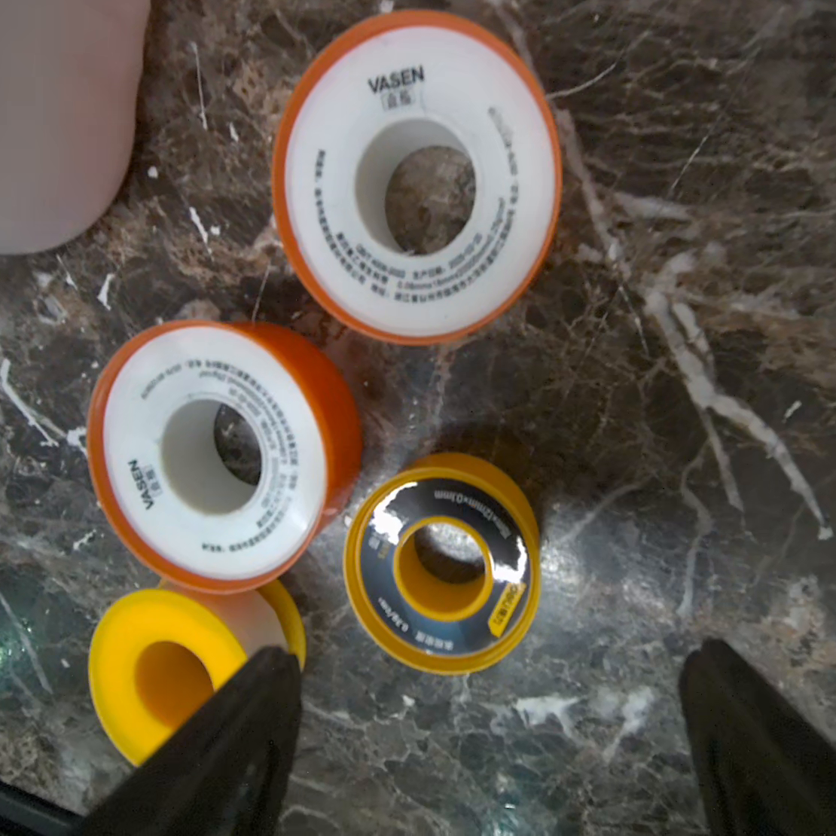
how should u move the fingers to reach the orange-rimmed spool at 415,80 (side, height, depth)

Left 1.9 cm, then up 9.4 cm, then forward 7.5 cm.

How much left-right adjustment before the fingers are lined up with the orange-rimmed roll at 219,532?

Left 7.8 cm.

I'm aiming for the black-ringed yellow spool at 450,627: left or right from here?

Left.

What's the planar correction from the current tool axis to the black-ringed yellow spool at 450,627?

Left 1.2 cm, then down 3.5 cm.

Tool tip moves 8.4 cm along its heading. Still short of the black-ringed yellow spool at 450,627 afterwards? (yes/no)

No.

